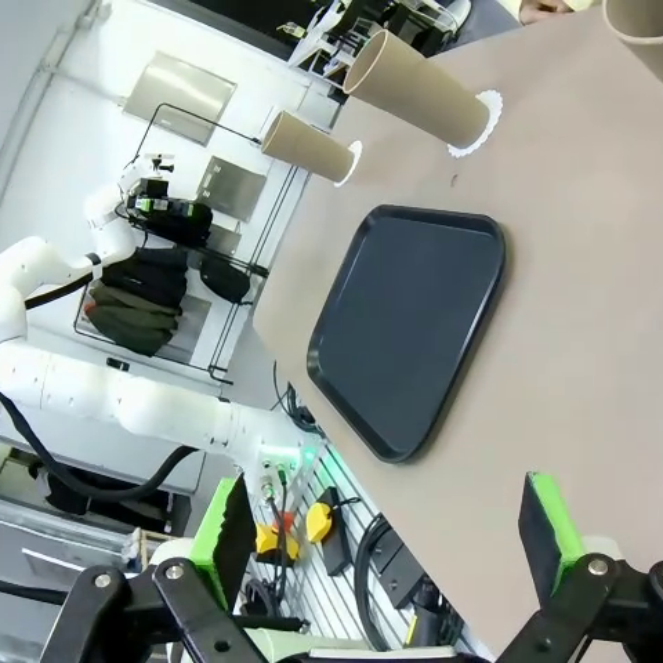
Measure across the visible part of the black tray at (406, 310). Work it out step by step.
Physical span: about 26.3 cm
Opposite edges: (353, 427), (449, 212)
Apparent span = sqrt((449 - 353)^2 + (427 - 212)^2) = 235 px
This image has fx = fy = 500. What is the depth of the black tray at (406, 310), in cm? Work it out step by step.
Depth = focal length * physical span / apparent span = 500 * 26.3 / 235 = 56.0 cm
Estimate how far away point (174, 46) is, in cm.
335.1
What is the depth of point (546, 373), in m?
0.37
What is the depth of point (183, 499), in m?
4.50
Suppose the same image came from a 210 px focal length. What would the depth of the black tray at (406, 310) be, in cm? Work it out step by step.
Depth = focal length * physical span / apparent span = 210 * 26.3 / 235 = 23.5 cm
